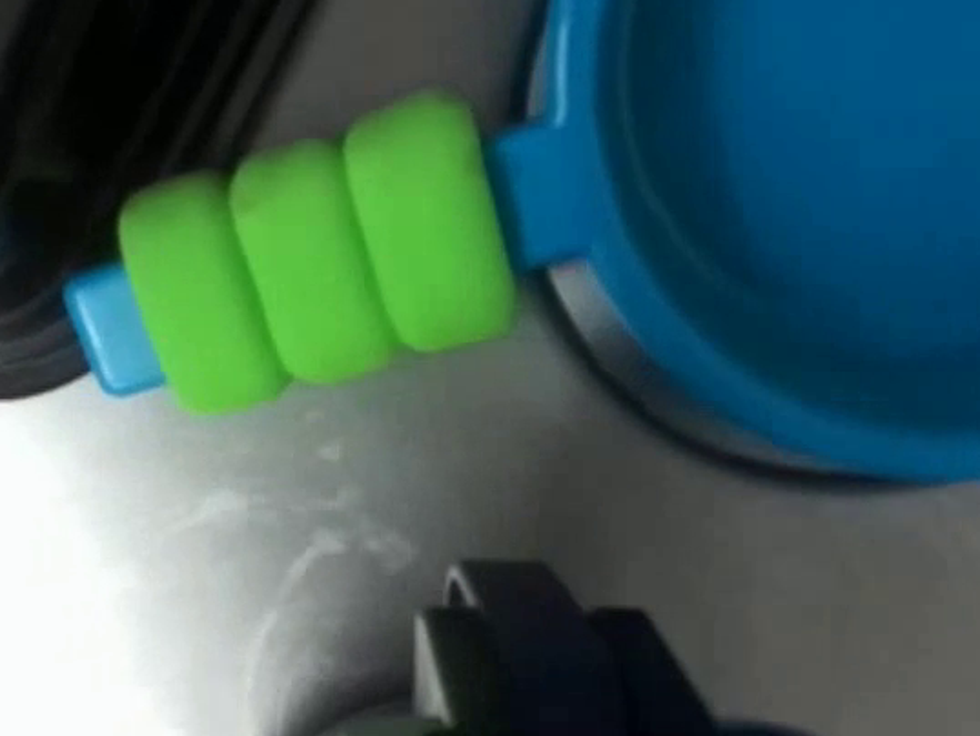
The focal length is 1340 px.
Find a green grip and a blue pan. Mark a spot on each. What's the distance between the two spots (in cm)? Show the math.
Green grip: pixel (317, 252), depth ≈ 17.9 cm
Blue pan: pixel (933, 148), depth ≈ 20.9 cm
Difference across the image ≈ 9.9 cm
Depth difference = 20.9 - 17.9 = 3.0 cm
Total distance = sqrt(difference across the image^2 + depth difference^2) = sqrt(9.9^2 + 3.0^2) = 10.3 cm
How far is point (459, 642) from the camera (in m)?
0.159
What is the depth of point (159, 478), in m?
0.230
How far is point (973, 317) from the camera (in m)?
0.211
